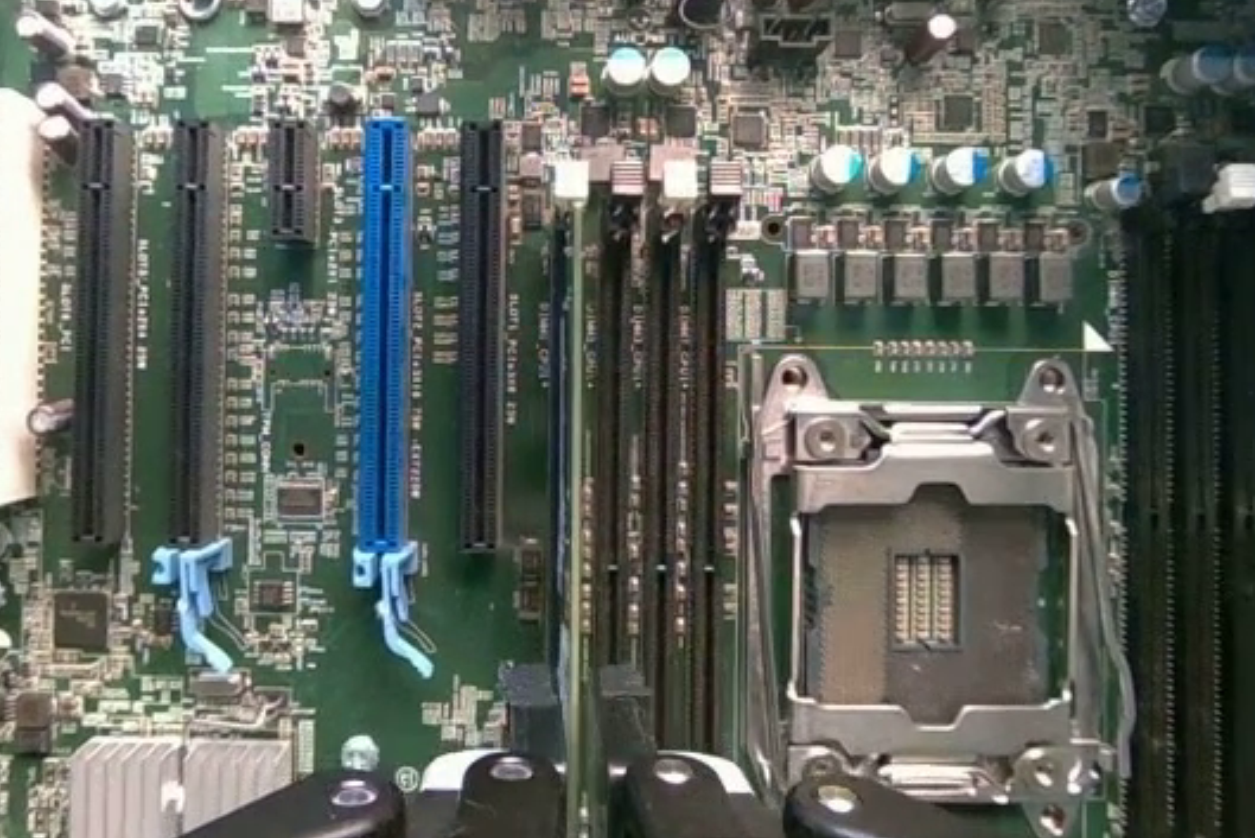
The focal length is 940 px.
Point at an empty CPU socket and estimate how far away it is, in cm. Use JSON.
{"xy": [926, 585], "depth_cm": 20.0}
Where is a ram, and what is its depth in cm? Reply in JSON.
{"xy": [561, 471], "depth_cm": 20.1}
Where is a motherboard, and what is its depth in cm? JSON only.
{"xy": [319, 65], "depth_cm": 20.6}
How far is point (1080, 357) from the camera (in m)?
0.203
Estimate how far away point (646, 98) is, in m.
0.205
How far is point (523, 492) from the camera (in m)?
0.203
